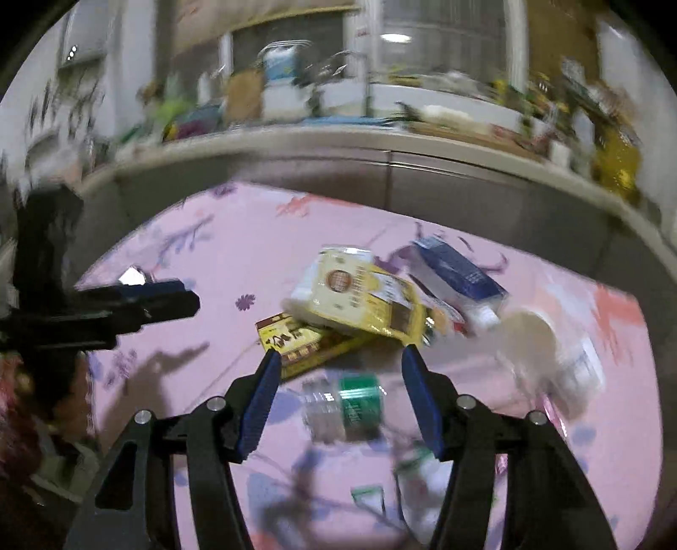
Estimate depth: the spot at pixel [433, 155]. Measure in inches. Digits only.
20.7
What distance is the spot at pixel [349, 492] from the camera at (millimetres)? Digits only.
158
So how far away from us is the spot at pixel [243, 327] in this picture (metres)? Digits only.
0.281
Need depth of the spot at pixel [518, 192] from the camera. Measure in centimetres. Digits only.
52.0
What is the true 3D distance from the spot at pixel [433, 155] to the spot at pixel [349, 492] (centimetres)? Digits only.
63.4
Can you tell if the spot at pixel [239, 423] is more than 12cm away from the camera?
No.
